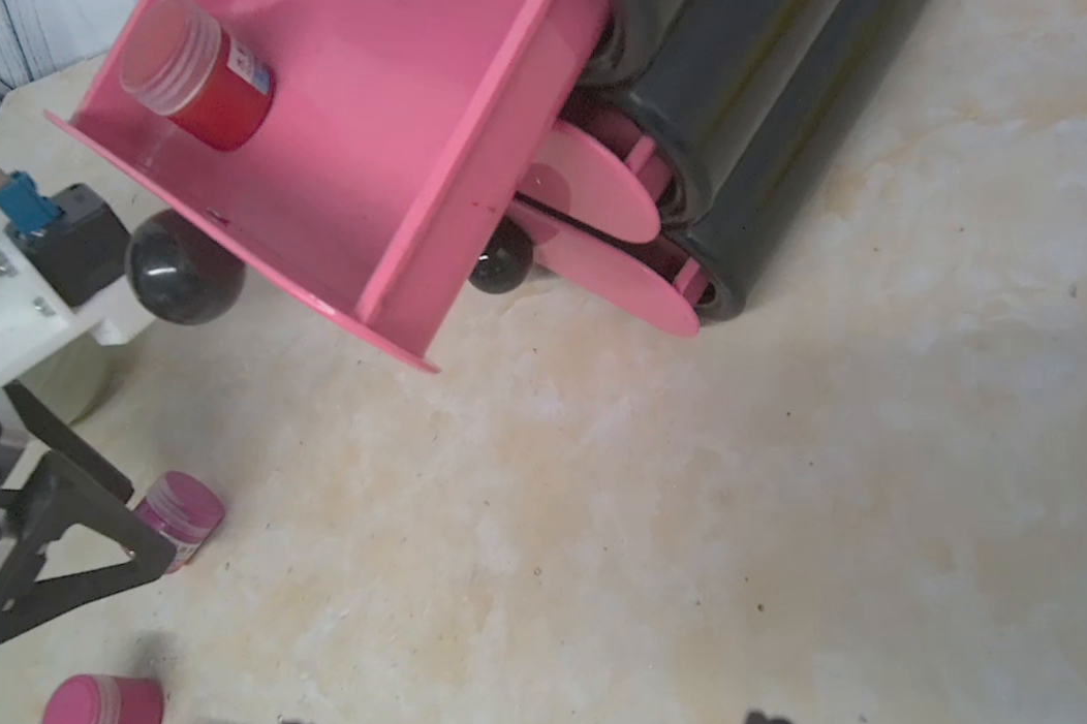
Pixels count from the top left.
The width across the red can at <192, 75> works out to 0.030 meters.
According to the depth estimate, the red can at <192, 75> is 0.207 meters from the camera.
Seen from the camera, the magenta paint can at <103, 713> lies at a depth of 0.278 meters.
